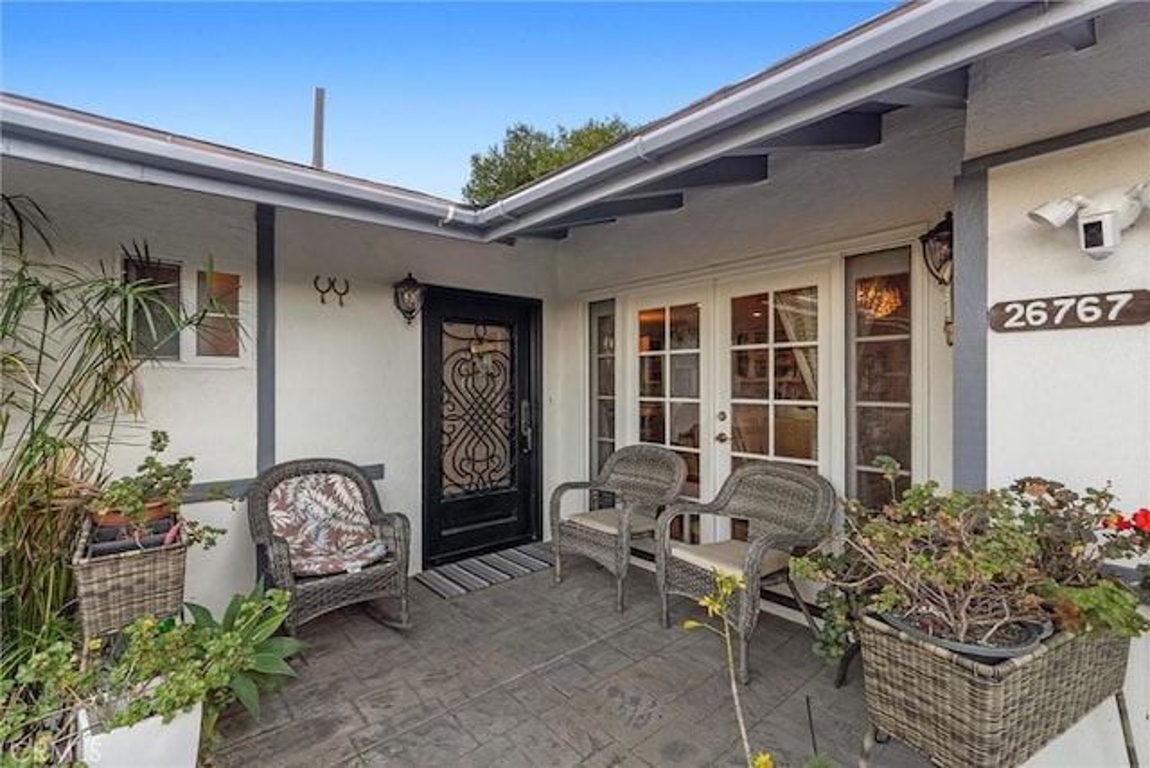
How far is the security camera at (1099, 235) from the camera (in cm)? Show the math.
Edges: (1099, 212), (1099, 259)
Physical size ≈ 14.1 cm
Apparent size = 259 − 212 = 47 px
Focal length ≈ 500 px
Distance from the camera = focal length × physical size / apparent size = 500 × 14.1 / 47 = 150.0 cm
